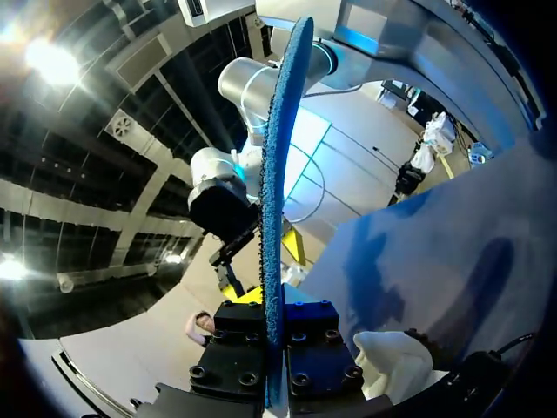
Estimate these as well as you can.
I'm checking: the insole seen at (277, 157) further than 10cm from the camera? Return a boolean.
false
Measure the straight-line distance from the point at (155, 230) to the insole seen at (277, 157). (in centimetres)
626.5cm
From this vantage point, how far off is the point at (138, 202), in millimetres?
4035mm
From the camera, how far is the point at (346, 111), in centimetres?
214.0cm
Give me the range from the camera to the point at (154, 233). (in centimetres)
502.5cm
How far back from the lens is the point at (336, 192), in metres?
2.149m
